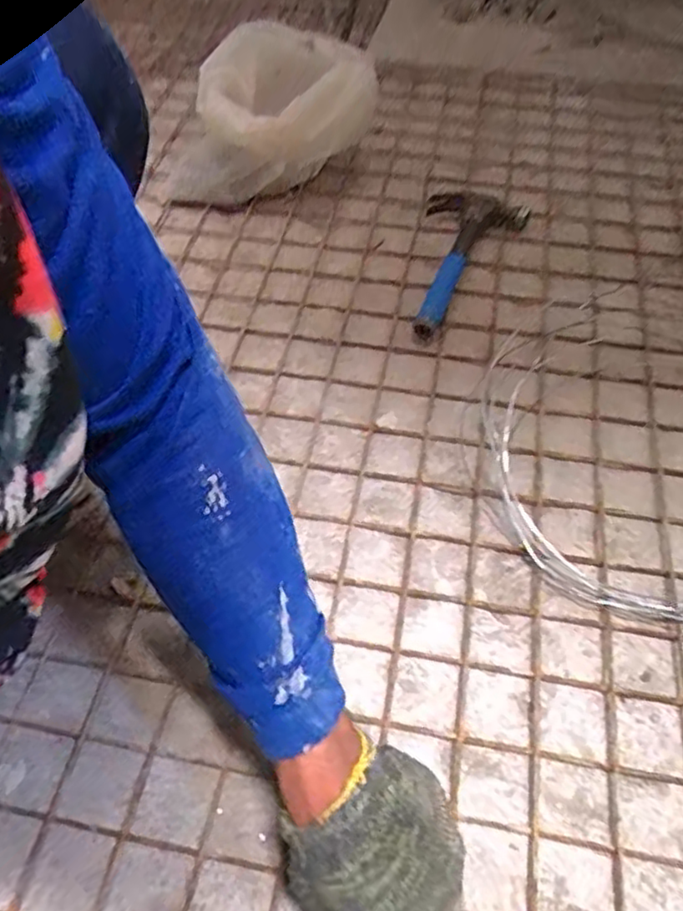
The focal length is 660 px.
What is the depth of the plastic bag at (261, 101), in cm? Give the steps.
Endpoints: (195, 108), (376, 108)
Physical size ≈ 23.1 cm
Size in pixels = 376 − 195 = 181 px
Distance from the camera = focal length × physical size ÷ size in pixels = 660 × 23.1 ÷ 181 = 84.2 cm
